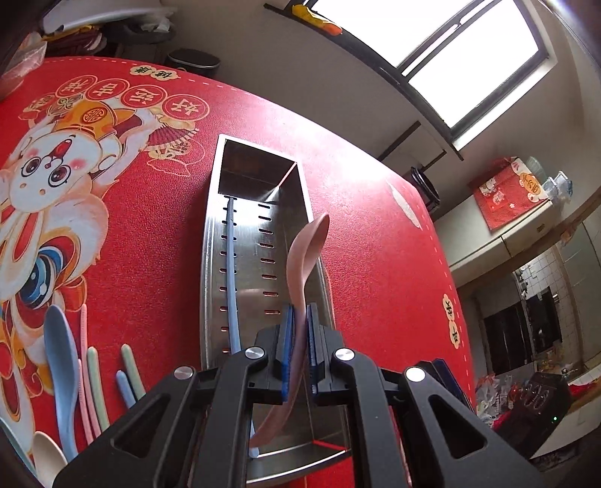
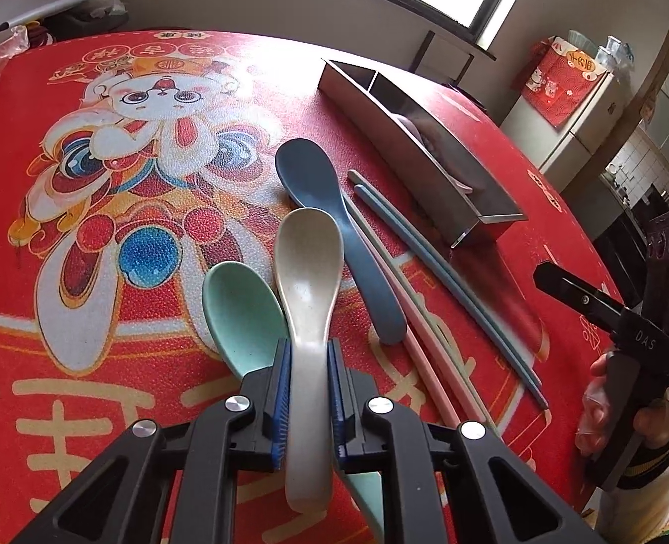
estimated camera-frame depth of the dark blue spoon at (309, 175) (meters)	0.20
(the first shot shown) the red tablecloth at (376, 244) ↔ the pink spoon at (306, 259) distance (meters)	0.23
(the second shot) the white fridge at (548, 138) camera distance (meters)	1.37
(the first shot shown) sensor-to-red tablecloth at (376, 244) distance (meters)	0.33
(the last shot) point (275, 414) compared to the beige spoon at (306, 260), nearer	point (275, 414)
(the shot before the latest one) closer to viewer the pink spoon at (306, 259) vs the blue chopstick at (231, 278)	pink spoon
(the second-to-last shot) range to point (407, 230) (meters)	0.42
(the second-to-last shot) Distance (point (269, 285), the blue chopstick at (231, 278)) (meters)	0.03
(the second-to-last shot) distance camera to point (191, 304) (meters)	0.15
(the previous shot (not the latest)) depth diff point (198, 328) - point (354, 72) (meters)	-0.72
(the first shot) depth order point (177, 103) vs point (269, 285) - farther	point (177, 103)
